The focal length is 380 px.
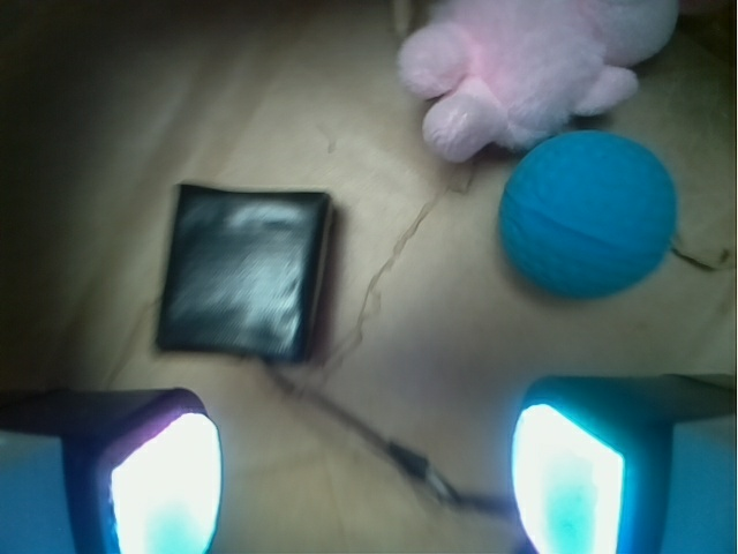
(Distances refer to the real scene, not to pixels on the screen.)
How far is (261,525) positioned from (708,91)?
0.643ft

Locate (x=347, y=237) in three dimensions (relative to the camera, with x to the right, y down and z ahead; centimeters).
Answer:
(-0.1, -1.4, 11.6)

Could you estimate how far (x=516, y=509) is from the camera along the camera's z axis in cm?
11.3

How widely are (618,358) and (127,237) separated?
6.28 inches

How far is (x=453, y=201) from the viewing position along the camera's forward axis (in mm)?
112

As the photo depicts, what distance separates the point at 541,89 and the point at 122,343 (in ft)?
0.47

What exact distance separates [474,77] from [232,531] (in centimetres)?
15.2

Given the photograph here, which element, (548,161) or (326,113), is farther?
(326,113)

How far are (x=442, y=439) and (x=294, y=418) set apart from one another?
46mm

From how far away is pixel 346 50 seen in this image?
114mm

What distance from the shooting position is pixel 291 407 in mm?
120

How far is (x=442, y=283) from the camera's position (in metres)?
0.11

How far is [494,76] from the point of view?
0.08 m

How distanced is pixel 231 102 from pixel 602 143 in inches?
4.13

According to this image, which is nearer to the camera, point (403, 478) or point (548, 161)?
point (548, 161)

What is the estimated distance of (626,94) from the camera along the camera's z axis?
0.09 meters

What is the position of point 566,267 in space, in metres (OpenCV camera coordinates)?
(0.050, -0.004, 0.085)

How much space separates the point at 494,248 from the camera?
0.11m

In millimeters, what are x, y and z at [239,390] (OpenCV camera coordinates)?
(-36, 35, 122)

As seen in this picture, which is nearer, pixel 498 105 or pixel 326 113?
pixel 498 105

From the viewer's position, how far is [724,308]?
0.10 m
